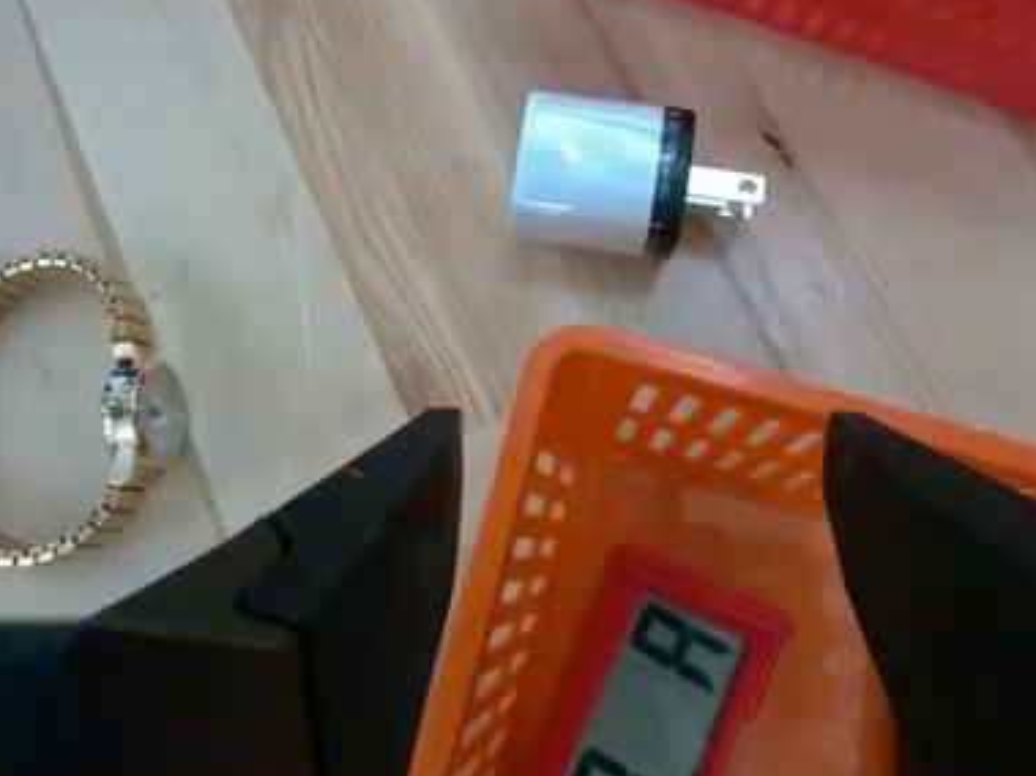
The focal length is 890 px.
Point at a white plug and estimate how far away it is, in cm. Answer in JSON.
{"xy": [602, 170], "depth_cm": 17.3}
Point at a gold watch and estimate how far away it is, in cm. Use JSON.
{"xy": [28, 403], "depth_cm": 18.9}
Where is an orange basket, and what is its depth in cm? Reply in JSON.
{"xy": [766, 501], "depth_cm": 18.4}
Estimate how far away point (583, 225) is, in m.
0.176
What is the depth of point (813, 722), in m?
0.176
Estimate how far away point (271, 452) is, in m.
0.187
